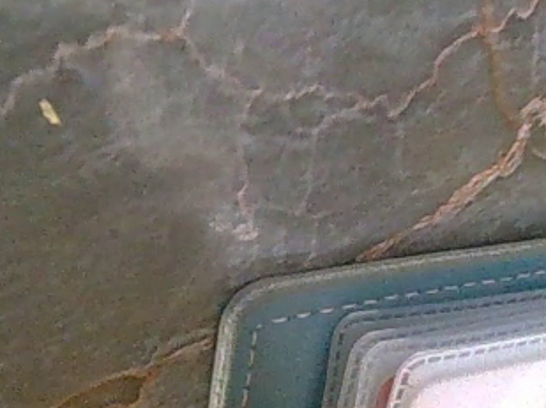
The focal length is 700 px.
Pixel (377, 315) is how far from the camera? ~8.2 centimetres.
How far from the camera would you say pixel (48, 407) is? ~6.9 centimetres.
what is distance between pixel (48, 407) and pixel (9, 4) ~4.0 centimetres.
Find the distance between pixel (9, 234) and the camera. ~5.9 centimetres.
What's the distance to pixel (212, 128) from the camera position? ~6.4 centimetres.
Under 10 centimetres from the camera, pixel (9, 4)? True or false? True.
